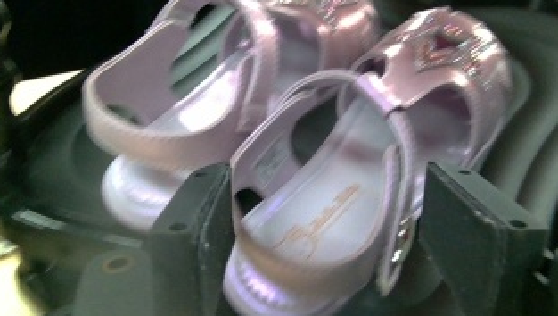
Operator: What's the as-the-crow-flies distance from the spot at pixel (x=114, y=20) to the spot at pixel (x=270, y=200) in inches?
Robot: 63.8 inches or so.
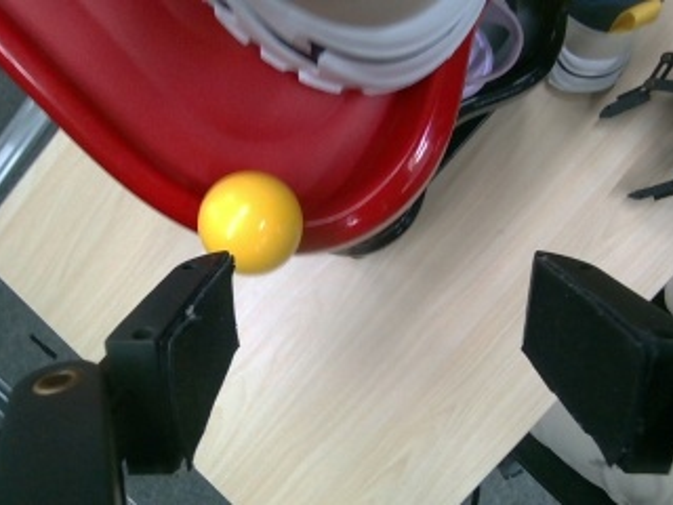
Operator: What's the as-the-crow-flies distance from the spot at pixel (x=608, y=440) to the yellow knob at (x=249, y=221) in inches?
Robot: 3.8 inches or so.
